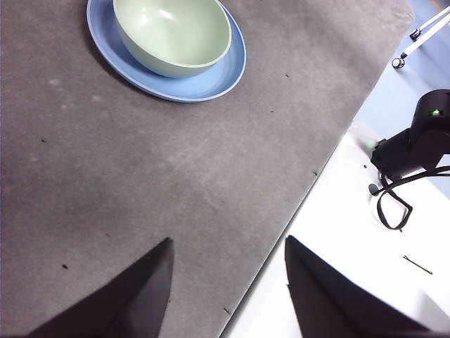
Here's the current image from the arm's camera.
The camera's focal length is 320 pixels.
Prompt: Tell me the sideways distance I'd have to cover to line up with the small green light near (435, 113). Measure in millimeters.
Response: 252 mm to the right, approximately.

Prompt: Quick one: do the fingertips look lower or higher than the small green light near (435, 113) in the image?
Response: In the image, the fingertips appear lower than the small green light near (435, 113).

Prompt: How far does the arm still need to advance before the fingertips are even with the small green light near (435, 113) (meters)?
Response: 0.289 m ahead.

